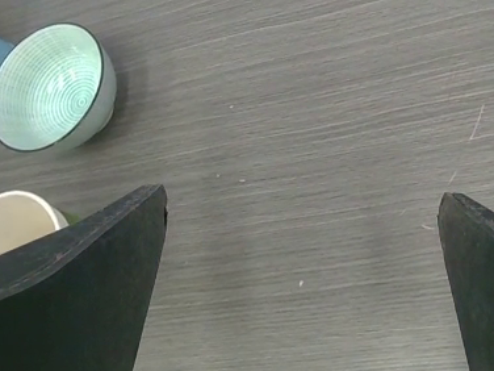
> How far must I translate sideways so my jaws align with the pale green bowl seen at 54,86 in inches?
Left 8.9 in.
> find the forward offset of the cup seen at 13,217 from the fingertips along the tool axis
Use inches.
Approximately 3.4 in.
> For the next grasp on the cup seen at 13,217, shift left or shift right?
Left.
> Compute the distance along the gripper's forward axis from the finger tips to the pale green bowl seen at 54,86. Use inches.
Approximately 9.8 in.
